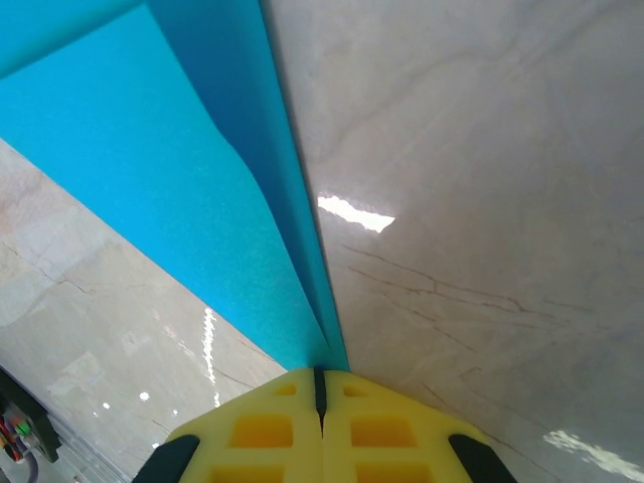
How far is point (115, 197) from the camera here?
0.325 ft

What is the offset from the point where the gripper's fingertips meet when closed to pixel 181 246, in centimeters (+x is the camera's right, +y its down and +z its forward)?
(-3.4, -3.4, 0.2)

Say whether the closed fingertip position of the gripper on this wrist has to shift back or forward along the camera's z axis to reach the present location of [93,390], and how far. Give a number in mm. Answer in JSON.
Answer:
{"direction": "forward", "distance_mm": 111}

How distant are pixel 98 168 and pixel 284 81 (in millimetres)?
58

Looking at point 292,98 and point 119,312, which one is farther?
point 119,312

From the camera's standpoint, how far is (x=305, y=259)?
7.6 cm

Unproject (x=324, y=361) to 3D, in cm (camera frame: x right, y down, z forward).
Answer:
(0.2, 2.6, 8.7)

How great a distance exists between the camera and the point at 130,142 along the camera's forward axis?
84mm

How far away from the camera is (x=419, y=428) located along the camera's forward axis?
65 mm

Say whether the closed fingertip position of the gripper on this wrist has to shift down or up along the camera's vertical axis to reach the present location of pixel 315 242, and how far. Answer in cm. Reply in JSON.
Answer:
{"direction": "up", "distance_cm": 3.5}

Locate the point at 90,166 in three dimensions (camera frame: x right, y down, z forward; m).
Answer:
(-0.056, -0.019, 0.097)

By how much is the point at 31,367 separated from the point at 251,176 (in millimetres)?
275

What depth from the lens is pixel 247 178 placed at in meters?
0.072

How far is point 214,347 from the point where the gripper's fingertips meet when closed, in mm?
39

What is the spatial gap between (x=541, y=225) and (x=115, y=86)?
0.261ft

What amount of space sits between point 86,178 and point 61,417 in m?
0.252

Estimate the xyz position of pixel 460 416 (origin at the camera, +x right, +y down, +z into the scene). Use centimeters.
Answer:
(2.8, 3.3, 7.6)

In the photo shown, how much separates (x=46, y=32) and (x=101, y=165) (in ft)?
0.093

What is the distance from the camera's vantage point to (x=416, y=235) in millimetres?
64

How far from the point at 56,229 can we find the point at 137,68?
0.093 m

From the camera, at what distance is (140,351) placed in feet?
0.480

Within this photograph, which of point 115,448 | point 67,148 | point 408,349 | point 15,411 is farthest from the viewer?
point 15,411

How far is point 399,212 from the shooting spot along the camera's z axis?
63 mm

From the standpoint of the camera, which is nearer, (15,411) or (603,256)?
(603,256)

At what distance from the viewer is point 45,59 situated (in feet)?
0.275

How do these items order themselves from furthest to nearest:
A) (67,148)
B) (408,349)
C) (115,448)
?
1. (115,448)
2. (67,148)
3. (408,349)

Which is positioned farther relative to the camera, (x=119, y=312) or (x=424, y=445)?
(x=119, y=312)
